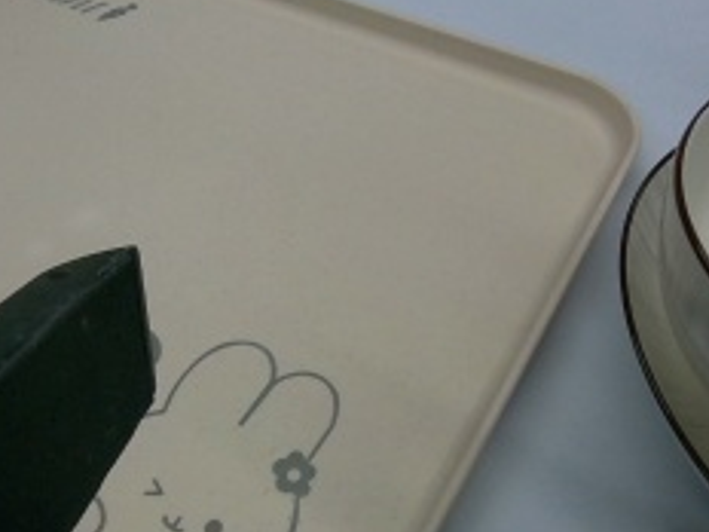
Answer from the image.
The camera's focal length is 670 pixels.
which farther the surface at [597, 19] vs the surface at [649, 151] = surface at [597, 19]
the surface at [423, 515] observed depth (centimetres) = 16.9
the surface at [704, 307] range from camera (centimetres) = 13.2
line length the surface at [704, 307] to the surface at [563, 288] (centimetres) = 6.4
